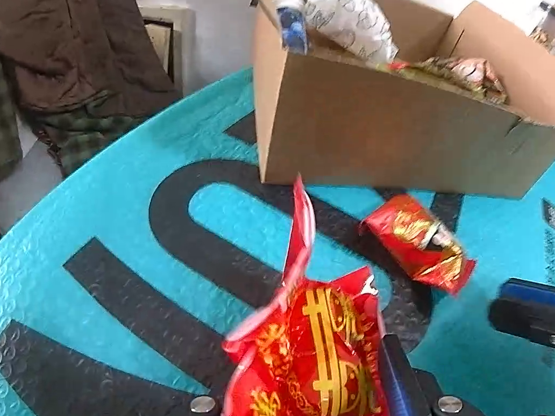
### How wide is the red wrapper at (418,239), so I know how far to open the claw? Tell me briefly.
Something like 3.0cm.

### What length does the red wrapper at (418,239) have? Tell me briefly.
5.8cm, roughly.

### Camera distance of the red wrapper at (418,239)? Tell me briefly.
I'd estimate 15.8cm.

